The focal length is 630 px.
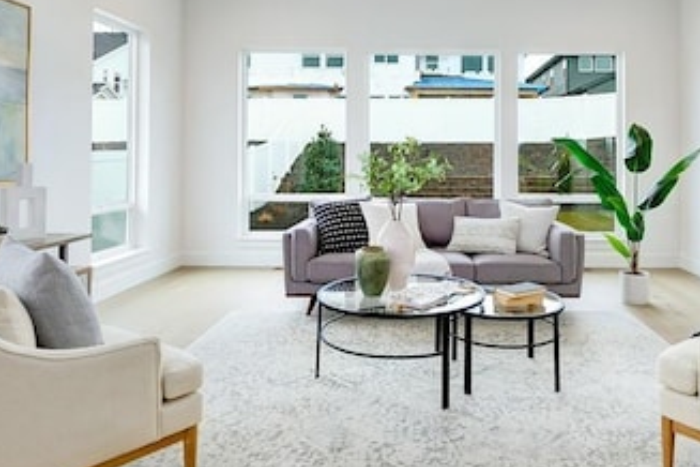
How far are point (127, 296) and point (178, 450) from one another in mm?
2936

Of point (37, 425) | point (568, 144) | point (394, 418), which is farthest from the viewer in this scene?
point (568, 144)

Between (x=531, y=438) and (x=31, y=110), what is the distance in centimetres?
360

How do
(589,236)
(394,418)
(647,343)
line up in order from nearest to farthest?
(394,418)
(647,343)
(589,236)

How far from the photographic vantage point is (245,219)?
6.66 metres

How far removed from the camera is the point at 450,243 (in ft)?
16.0

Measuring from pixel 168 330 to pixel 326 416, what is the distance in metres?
1.84

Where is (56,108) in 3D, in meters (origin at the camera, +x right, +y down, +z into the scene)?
(-1.99, -0.89, 4.53)

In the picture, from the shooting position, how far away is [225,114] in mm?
6495

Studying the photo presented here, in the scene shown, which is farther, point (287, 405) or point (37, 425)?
point (287, 405)

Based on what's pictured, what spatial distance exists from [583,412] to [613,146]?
4071mm

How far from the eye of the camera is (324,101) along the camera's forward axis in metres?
6.48

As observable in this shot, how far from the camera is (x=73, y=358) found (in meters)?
2.01

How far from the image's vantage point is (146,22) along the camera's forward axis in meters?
5.66

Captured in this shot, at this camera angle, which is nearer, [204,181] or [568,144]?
[568,144]

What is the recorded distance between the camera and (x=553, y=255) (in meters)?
4.43

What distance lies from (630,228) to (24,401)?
4364 millimetres

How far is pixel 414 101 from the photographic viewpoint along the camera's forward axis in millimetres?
6365

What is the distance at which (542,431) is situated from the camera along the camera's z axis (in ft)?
8.95

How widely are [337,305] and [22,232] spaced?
2014 millimetres

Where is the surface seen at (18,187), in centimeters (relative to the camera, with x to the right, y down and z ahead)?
(-195, -31, 403)

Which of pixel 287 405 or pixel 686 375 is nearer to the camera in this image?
pixel 686 375

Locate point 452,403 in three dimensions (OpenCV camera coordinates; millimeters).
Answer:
(499, 785, 3048)
